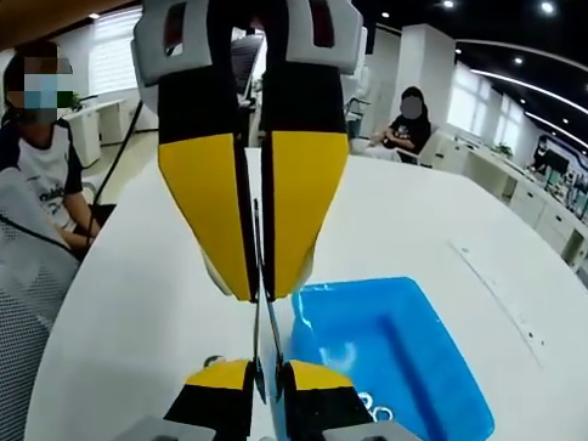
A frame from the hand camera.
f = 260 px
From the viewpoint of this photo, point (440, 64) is 127 inches away.
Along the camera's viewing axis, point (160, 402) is 5 inches out.
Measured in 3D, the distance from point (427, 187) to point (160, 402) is 29 inches.
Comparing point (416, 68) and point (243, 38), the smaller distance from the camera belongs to point (243, 38).
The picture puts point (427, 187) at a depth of 26 inches.
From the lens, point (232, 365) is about 3 inches away.
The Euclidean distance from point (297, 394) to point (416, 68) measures 181 inches.
